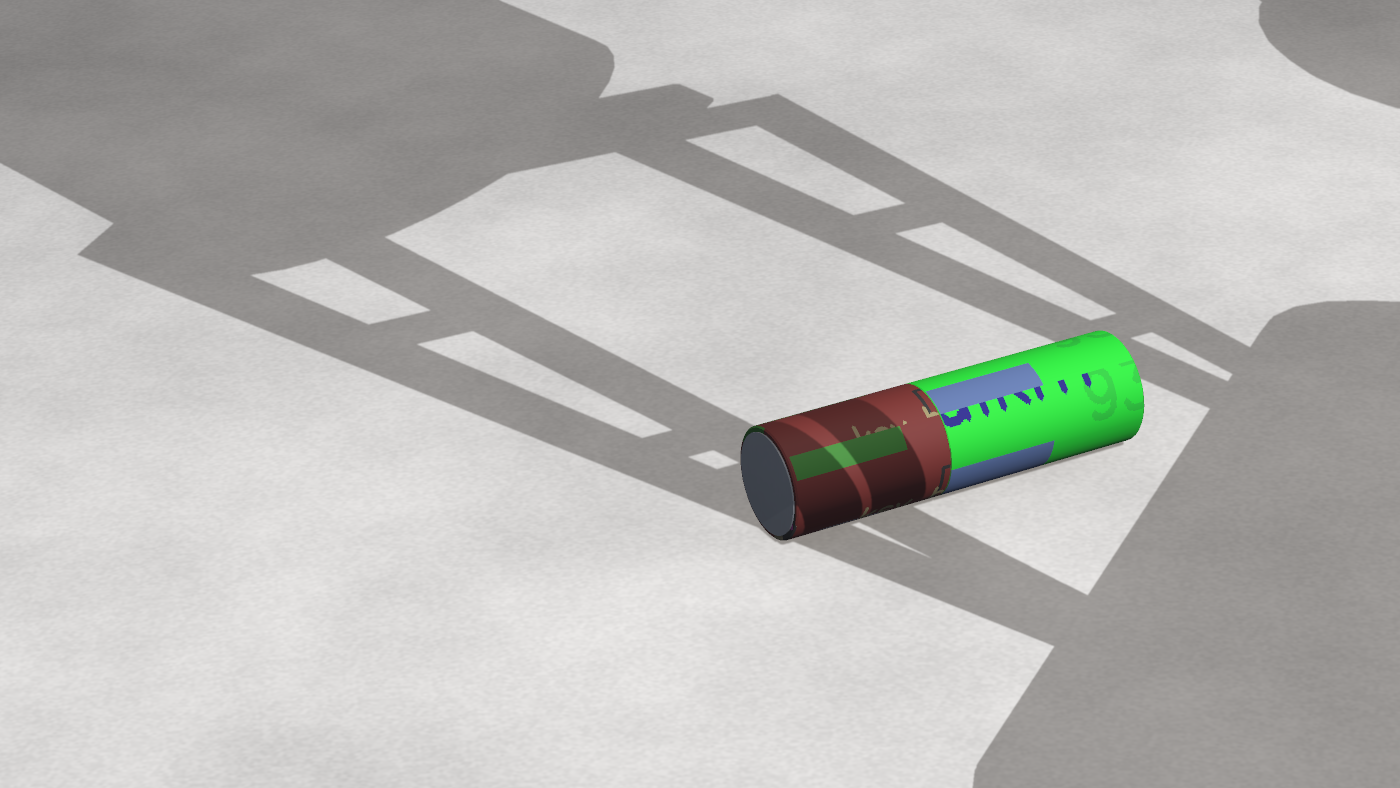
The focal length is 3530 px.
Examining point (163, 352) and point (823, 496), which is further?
point (163, 352)

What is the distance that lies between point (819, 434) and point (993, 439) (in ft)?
0.075

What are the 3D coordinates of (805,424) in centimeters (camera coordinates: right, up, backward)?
(1.3, -0.4, -42.2)

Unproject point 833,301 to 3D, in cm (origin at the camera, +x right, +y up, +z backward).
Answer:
(1.8, 1.3, -48.7)

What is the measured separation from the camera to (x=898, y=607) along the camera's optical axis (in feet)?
1.348

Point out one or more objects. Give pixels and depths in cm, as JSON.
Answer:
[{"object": "battery", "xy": [940, 434], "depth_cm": 42.6}]

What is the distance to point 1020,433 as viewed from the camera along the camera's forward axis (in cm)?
43.1

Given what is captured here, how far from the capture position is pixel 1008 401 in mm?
430

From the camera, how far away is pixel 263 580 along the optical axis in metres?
0.422

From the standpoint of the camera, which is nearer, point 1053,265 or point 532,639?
point 532,639

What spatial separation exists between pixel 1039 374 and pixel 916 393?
1.6cm

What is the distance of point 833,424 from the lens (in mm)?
423

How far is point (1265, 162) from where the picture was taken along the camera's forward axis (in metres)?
0.525

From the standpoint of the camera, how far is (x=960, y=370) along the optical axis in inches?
17.10

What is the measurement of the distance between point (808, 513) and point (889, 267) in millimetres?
84

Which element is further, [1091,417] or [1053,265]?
[1053,265]

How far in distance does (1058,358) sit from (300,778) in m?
0.112

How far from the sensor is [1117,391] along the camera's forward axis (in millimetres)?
436
